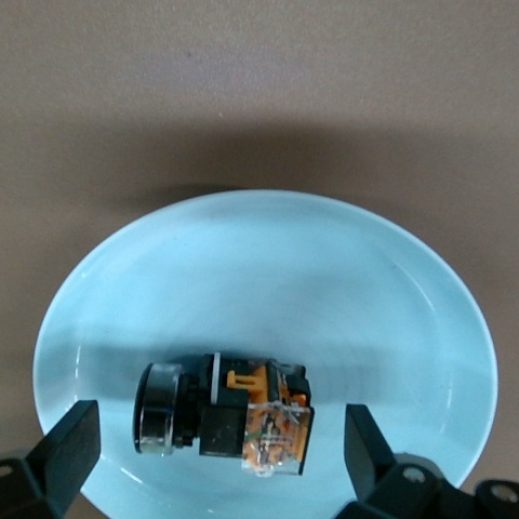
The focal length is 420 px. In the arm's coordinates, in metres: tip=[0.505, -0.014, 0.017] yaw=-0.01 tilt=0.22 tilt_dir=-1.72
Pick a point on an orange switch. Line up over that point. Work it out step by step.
Orange switch: at (224, 418)
Where the gripper would land: (226, 413)
Offset right in the image ≈ 0.000 m
Offset up in the image ≈ 0.004 m
Image right, in the arm's axes = (cos(yaw), sin(yaw)) = (cos(-0.01), sin(-0.01)) = (1.000, -0.010)
Image up, in the arm's axes = (-sin(yaw), cos(yaw)) = (0.010, 1.000)
Move = offset right × image right + offset up × image up = 0.000 × (1.000, -0.010) + 0.004 × (0.010, 1.000) = (0.000, 0.004) m
Goal = tip + move = (0.505, -0.014) + (0.000, 0.004) = (0.505, -0.010) m
Distance to move = √(0.000² + 0.004²) = 0.004 m
Lined up before the move (within 0.02 m)? 0.004 < 0.02, so yes
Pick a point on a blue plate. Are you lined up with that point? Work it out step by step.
Blue plate: at (358, 280)
Where the gripper would land: (226, 413)
Offset right in the image ≈ 0.050 m
Offset up in the image ≈ 0.051 m
Image right, in the arm's axes = (cos(yaw), sin(yaw)) = (cos(-0.01), sin(-0.01)) = (1.000, -0.010)
Image up, in the arm's axes = (-sin(yaw), cos(yaw)) = (0.010, 1.000)
Move = offset right × image right + offset up × image up = 0.050 × (1.000, -0.010) + 0.051 × (0.010, 1.000) = (0.051, 0.050) m
Goal = tip + move = (0.505, -0.014) + (0.051, 0.050) = (0.556, 0.036) m
Distance to move = √(0.051² + 0.050²) = 0.071 m
Lined up (within 0.02 m)? 0.071 ≥ 0.02, so no
